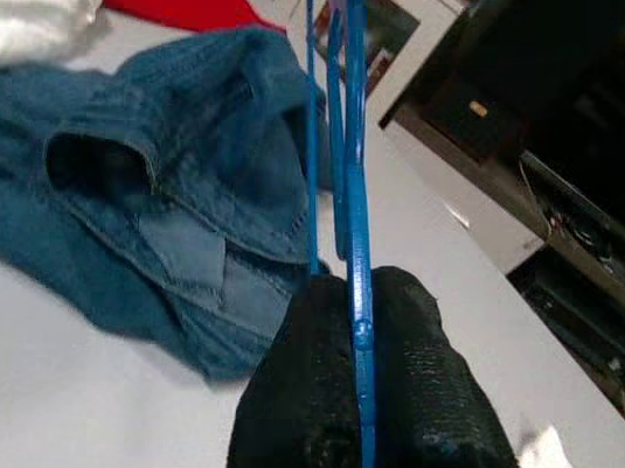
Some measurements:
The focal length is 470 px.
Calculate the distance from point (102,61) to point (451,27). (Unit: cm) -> Approximately 90.7 centimetres.
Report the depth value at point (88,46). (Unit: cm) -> Approximately 50.2 centimetres.
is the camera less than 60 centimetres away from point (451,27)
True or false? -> False.
